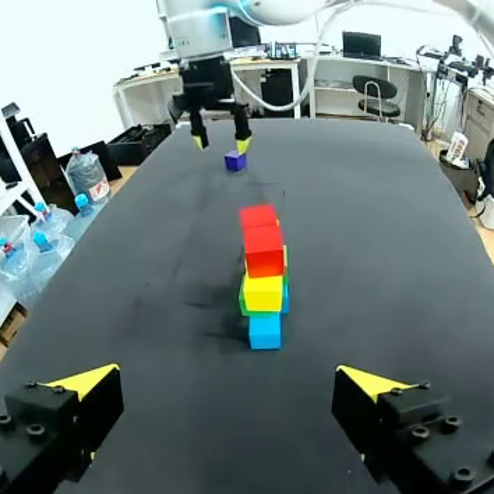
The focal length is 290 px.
Q: Suppose you list the objects from nearest to farthest relative to the camera. Is the small purple cube at column 235, row 162 listed later than the red cube at column 263, row 242?
A: yes
Q: Suppose the red cube at column 263, row 242 and the small purple cube at column 235, row 162 traded spots. Would the red cube at column 263, row 242 then be nearer the camera than the small purple cube at column 235, row 162?
A: no
